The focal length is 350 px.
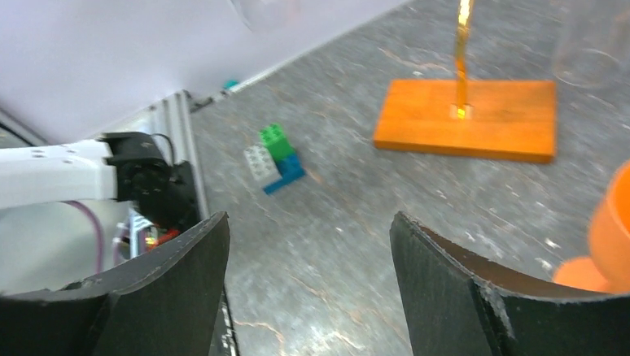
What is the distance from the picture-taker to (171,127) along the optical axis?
66.4 centimetres

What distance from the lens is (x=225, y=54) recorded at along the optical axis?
705 mm

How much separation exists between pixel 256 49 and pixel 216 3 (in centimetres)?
11.6

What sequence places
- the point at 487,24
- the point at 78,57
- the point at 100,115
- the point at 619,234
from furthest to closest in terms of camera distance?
1. the point at 100,115
2. the point at 78,57
3. the point at 487,24
4. the point at 619,234

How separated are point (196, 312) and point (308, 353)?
0.301 meters

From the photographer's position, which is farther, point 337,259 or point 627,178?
point 337,259

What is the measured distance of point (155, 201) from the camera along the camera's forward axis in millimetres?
444

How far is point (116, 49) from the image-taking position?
62.9 centimetres

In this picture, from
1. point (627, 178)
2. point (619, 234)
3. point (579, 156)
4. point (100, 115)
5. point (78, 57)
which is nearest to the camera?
point (619, 234)

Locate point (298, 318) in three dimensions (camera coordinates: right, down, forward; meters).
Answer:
(-0.019, 0.157, 0.391)

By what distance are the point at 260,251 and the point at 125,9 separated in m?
0.474

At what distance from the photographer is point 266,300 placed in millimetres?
414

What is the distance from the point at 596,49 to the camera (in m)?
0.480

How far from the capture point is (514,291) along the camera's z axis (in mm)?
66

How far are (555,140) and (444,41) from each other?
251 mm

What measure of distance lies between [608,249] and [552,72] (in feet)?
1.150

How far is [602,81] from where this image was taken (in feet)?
1.471

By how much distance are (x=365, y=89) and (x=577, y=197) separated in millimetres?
322

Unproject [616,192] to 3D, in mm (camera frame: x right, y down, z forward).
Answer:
(193, 9, 224)

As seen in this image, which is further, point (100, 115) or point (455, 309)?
point (100, 115)

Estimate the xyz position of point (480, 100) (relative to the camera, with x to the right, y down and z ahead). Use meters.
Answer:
(0.218, -0.102, 0.462)

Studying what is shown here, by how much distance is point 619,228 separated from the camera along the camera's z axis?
0.660 ft

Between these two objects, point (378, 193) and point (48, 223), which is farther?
point (48, 223)
